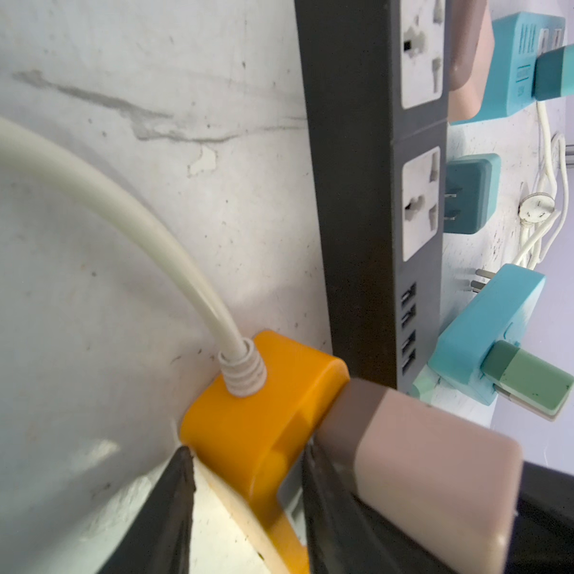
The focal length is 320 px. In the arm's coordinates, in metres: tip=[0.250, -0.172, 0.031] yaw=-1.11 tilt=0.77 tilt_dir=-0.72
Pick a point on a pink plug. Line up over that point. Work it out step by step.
Pink plug: at (419, 467)
Where the gripper would land: (247, 469)
Gap right in the image ≈ 0.022 m
Gap up in the image ≈ 0.013 m
Image right, in the arm's axes = (cos(yaw), sin(yaw)) = (cos(-1.11), sin(-1.11)) = (0.445, -0.896)
Image up, in the arm's axes = (-sin(yaw), cos(yaw)) = (0.896, 0.445)
Move = gap right × image right + gap up × image up = 0.022 × (0.445, -0.896) + 0.013 × (0.896, 0.445) = (0.021, -0.014) m
Target = tip + move = (0.250, -0.172) + (0.021, -0.014) = (0.271, -0.186) m
Length of the move = √(0.021² + (-0.014)²) = 0.025 m
Lined up to begin with (within 0.02 m)? 0.025 ≥ 0.02, so no
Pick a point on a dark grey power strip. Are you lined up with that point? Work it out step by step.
Dark grey power strip: at (371, 199)
Where the gripper would land: (247, 469)
Gap right in the image ≈ 0.055 m
Gap up in the image ≈ 0.073 m
Image right, in the arm's axes = (cos(yaw), sin(yaw)) = (cos(-1.11), sin(-1.11)) = (0.445, -0.896)
Image up, in the arm's axes = (-sin(yaw), cos(yaw)) = (0.896, 0.445)
Move = gap right × image right + gap up × image up = 0.055 × (0.445, -0.896) + 0.073 × (0.896, 0.445) = (0.090, -0.017) m
Target = tip + move = (0.250, -0.172) + (0.090, -0.017) = (0.340, -0.189) m
Length of the move = √(0.090² + (-0.017)²) = 0.092 m
Lined up (within 0.02 m)? 0.092 ≥ 0.02, so no
